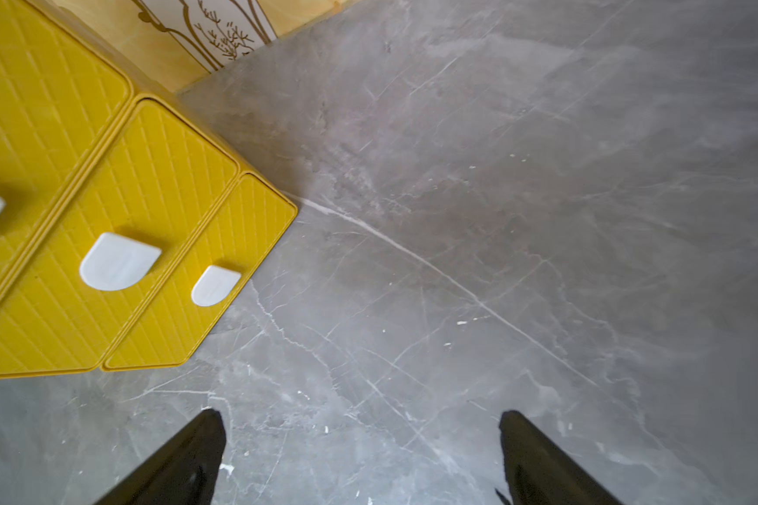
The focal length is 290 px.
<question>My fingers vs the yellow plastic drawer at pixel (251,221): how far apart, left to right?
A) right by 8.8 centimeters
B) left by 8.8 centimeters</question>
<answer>B</answer>
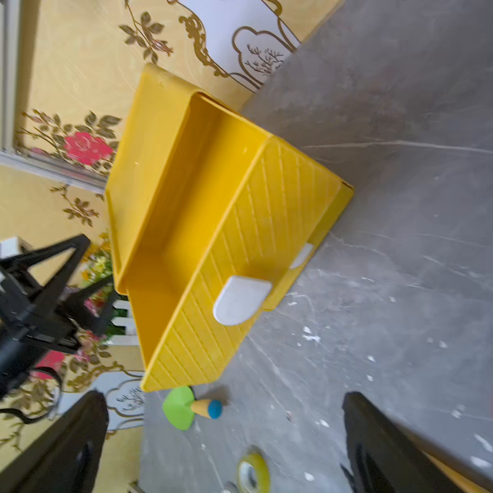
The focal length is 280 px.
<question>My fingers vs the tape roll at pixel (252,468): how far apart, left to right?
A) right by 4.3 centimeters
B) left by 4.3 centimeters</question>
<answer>A</answer>
